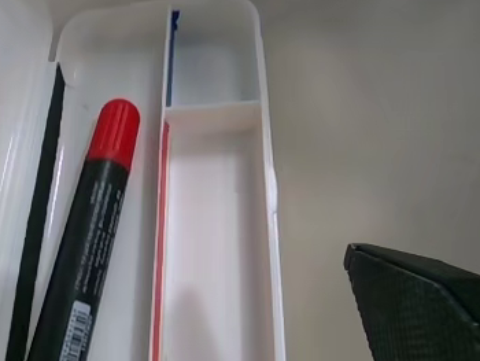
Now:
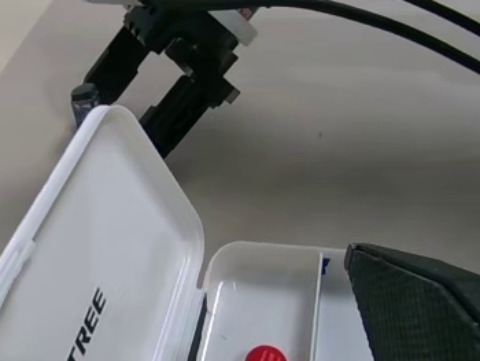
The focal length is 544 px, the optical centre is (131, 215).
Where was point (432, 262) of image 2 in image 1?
on the gripper
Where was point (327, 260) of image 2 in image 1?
[176, 12]
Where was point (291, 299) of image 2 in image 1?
[147, 61]
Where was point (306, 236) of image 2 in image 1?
out of view
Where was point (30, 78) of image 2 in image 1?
out of view
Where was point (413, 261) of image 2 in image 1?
on the gripper
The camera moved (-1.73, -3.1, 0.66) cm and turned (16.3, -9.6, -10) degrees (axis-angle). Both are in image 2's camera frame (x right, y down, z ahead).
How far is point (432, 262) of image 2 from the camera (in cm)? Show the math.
In image 1: it moves with the camera, so can't triangulate
Estimated depth ~ 8.2 cm
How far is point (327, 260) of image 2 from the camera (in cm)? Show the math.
In image 1: (176, 12)
Lens distortion: small
With the camera's turn undone = (176, 12) rotated by (-16.3, 9.6, 10) degrees = (285, 190)
Parallax in y = 190 - 260 = -70 px
Pixels from centre = 190 - 215 = -25 px
Depth = (focal length * move down - pixels from centre * move ahead) / parallax = (544 * (-3.1) - (-25) * 0.66) / (-70) = (-1686.4 - (-16.5)) / (-70) = -1669.9 / (-70) = 23.9 cm
